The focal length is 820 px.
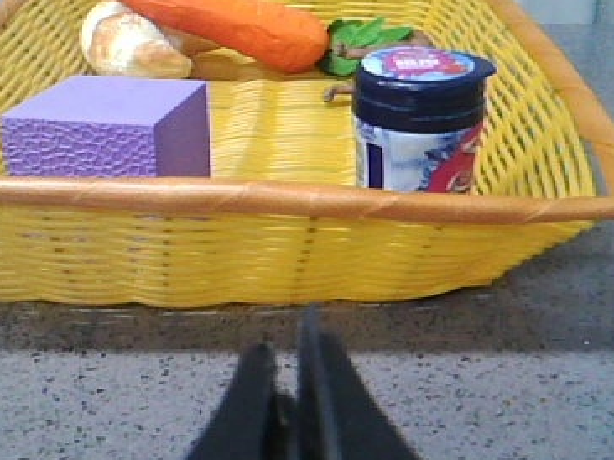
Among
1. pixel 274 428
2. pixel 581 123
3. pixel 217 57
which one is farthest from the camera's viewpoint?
pixel 217 57

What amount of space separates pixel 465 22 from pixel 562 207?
27.4cm

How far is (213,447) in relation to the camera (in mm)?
86

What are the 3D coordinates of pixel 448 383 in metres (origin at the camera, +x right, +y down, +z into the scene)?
(0.045, 0.049, 0.271)

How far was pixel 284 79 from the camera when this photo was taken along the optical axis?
1.732 feet

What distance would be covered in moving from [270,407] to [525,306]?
0.234 m

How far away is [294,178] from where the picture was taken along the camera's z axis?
1.324 feet

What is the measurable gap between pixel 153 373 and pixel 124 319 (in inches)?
1.38

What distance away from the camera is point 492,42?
44.1cm

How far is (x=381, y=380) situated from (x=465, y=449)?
0.038 m

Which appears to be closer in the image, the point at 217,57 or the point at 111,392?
the point at 111,392

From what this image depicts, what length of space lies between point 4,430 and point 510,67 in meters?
0.280

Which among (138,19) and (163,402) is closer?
(163,402)

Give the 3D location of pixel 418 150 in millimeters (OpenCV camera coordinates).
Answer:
(38, -27, 284)

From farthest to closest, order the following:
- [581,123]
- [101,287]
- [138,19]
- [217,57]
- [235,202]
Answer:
[217,57] > [138,19] > [581,123] > [101,287] > [235,202]

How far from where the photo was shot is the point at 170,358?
0.281m

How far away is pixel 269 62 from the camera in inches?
20.40

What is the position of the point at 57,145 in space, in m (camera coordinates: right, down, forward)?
(-0.089, -0.030, 0.290)

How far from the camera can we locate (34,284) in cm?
28.5

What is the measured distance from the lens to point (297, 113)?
1.600 ft

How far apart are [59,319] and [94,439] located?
0.223ft

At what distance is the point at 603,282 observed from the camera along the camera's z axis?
1.083 feet

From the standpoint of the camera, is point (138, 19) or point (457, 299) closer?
point (457, 299)
